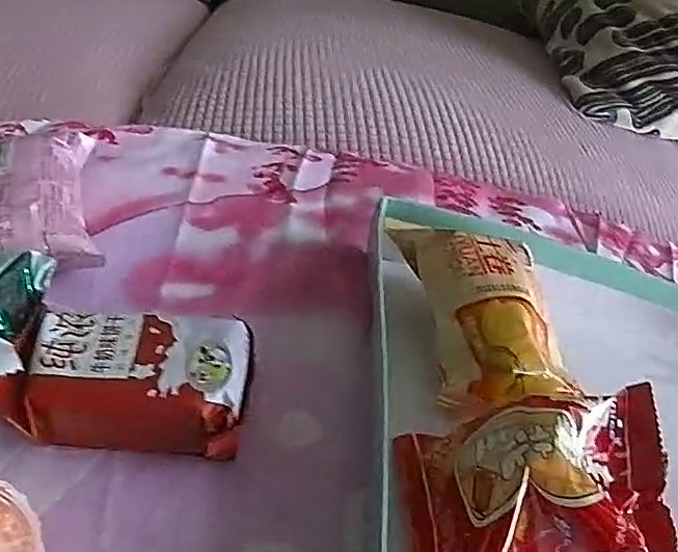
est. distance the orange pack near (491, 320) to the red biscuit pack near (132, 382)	4.5 in
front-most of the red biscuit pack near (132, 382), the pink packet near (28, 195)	the red biscuit pack
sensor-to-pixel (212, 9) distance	35.0 in
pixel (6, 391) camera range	6.3 in
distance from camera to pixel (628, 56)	20.7 in
